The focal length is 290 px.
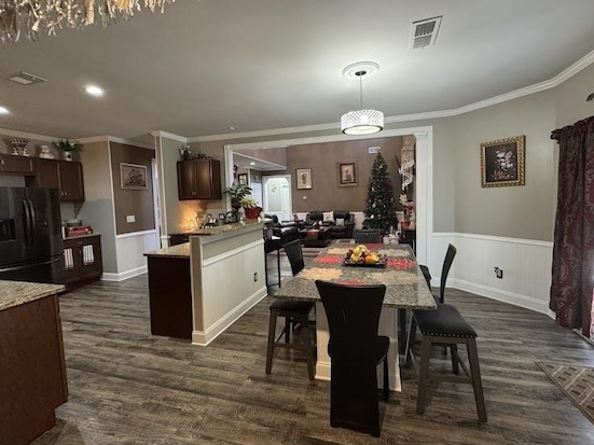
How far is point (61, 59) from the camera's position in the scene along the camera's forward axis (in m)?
2.43

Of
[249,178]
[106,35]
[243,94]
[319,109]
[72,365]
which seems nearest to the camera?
[106,35]

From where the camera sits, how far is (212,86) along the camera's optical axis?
3.09 m

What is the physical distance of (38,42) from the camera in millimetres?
2165

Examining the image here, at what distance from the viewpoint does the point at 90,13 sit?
133 centimetres

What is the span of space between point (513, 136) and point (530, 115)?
27 cm

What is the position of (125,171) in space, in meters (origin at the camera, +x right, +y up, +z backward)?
(-3.15, 0.94, -5.52)

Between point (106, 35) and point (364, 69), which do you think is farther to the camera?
point (364, 69)

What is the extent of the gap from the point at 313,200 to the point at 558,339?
8092mm

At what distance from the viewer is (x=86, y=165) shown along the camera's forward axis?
17.6ft

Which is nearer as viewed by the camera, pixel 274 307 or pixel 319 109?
pixel 274 307

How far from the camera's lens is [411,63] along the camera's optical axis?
260cm

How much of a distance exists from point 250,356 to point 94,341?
5.50 feet

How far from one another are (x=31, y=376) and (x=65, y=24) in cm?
215

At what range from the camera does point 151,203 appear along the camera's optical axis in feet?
20.3

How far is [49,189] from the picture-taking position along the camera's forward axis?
13.8 feet

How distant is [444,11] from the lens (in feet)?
6.06

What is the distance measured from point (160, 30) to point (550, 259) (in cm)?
426

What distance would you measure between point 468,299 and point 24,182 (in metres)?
6.76

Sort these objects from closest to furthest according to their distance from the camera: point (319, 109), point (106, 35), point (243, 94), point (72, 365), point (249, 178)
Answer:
point (106, 35)
point (72, 365)
point (243, 94)
point (319, 109)
point (249, 178)

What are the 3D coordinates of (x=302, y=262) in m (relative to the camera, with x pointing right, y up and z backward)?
(0.06, -0.39, -2.95)

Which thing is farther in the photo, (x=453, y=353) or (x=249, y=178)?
(x=249, y=178)

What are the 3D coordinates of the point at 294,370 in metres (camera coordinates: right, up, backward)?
(-0.01, -1.20, -2.43)
